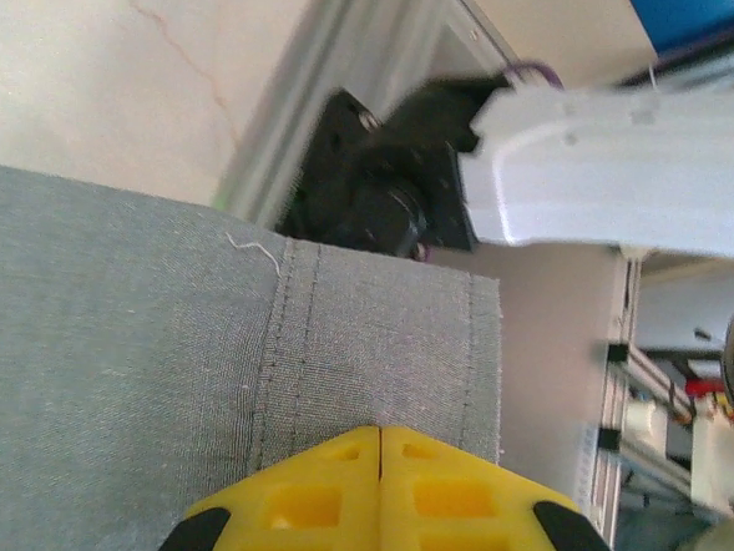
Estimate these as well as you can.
[INFO] farther item, the grey cloth near x=122, y=347 vs pixel x=198, y=152: pixel x=198, y=152
[INFO] pixel x=532, y=0 depth estimate: 479 mm
[INFO] pixel x=363, y=480 depth estimate: 71 mm
[INFO] depth to pixel x=50, y=419: 92 mm
[INFO] point-to-point distance the grey cloth near x=122, y=347–pixel x=532, y=0: 523 mm
[INFO] pixel x=24, y=110 to pixel x=50, y=419 straight line: 207 mm
[INFO] pixel x=49, y=81 depth value: 242 mm
